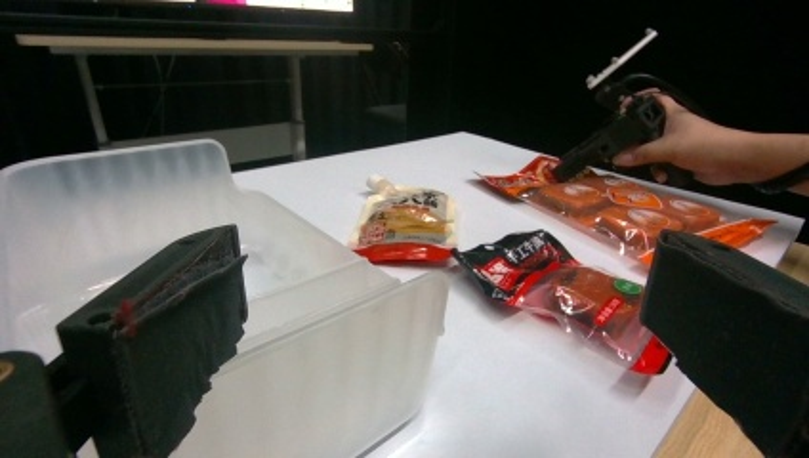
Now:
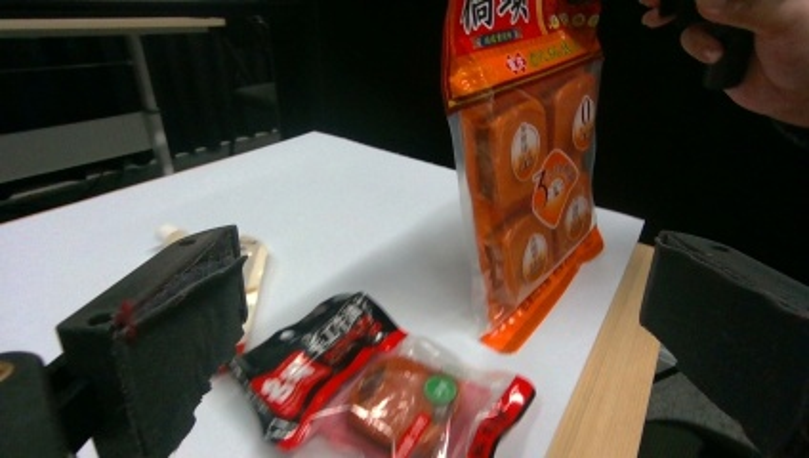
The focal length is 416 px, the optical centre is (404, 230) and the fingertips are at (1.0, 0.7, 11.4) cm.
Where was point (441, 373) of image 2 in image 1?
[620, 279]
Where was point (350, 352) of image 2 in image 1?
[542, 262]
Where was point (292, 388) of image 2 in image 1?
[502, 276]
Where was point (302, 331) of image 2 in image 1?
[500, 247]
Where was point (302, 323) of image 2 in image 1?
[499, 241]
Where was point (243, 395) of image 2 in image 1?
[470, 273]
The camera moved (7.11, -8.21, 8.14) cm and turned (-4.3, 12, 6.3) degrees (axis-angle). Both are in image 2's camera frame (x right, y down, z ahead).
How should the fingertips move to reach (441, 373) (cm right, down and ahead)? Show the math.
Same point in image 1: (620, 279)
Lens distortion: small
Without the rotation = (620, 279) rotated by (4.3, -12, -6.3) degrees = (520, 227)
Shift in y = 227 - 373 = -146 px
Pixels from centre = 227 - 230 = -3 px
Depth = (focal length × move down - pixels from centre × move ahead) / shift = (416 × (-8.21) - (-3) × 8.14) / (-146) = (-3415.36 - (-24.42)) / (-146) = -3390.94 / (-146) = 23.2 cm
Right of the camera = (x - centre x) × depth / focal length = (441 - 404) × 23.2 / 416 = 2.1 cm
Down from the camera = (y - centre y) × depth / focal length = (373 - 230) × 23.2 / 416 = 8.0 cm
From the fingertips = (right, down, depth) - fingertips = (2.1, 8.0, 23.2) - (1.0, 0.7, 11.4) = (1.1, 7.3, 11.8) cm
Would closing now pinch that exact spot? no
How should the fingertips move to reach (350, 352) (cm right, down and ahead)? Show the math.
Same point in image 1: (542, 262)
Lens distortion: small
Without the rotation = (542, 262) rotated by (4.3, -12, -6.3) degrees = (451, 220)
Shift in y = 220 - 352 = -132 px
Pixels from centre = 220 - 230 = -10 px
Depth = (focal length × move down - pixels from centre × move ahead) / shift = (416 × (-8.21) - (-10) × 8.14) / (-132) = (-3415.36 - (-81.4)) / (-132) = -3333.96 / (-132) = 25.3 cm
Right of the camera = (x - centre x) × depth / focal length = (350 - 404) × 25.3 / 416 = -3.3 cm
Down from the camera = (y - centre y) × depth / focal length = (352 - 230) × 25.3 / 416 = 7.4 cm
From the fingertips = (right, down, depth) - fingertips = (-3.3, 7.4, 25.3) - (1.0, 0.7, 11.4) = (-4.3, 6.7, 13.9) cm
Would closing now pinch that exact spot? no
